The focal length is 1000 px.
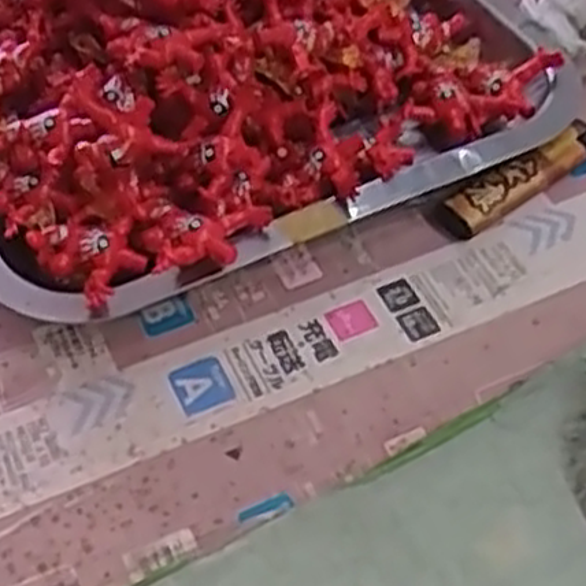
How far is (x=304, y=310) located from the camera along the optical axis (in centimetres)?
38.1

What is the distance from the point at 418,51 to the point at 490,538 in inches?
8.43

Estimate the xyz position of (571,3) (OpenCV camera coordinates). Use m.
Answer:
(0.124, -0.130, 0.455)

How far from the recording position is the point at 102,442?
1.126 feet

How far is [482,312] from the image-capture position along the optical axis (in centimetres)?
38.3

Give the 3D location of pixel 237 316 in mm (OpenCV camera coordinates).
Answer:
(-21, 9, 378)

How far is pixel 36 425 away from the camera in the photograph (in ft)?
1.133

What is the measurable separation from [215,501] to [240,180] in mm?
121

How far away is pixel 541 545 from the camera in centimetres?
32.8

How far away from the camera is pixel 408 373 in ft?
1.204

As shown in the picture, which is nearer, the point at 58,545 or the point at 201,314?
the point at 58,545

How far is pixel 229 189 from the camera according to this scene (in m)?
0.373

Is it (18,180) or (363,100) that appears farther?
(363,100)

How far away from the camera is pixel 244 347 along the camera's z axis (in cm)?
37.0

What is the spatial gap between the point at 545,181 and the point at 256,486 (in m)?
0.175

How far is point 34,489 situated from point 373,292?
145 mm

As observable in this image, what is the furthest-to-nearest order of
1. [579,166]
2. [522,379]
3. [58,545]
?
[579,166]
[522,379]
[58,545]

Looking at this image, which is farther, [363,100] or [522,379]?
[363,100]

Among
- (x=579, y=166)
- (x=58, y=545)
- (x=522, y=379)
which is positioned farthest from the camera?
(x=579, y=166)

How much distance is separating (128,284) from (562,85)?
0.656 ft

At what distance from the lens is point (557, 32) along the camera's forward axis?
1.458 ft

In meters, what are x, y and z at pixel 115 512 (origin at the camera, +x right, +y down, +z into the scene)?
(-0.059, 0.072, 0.328)

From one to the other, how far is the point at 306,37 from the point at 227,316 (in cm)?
11.1
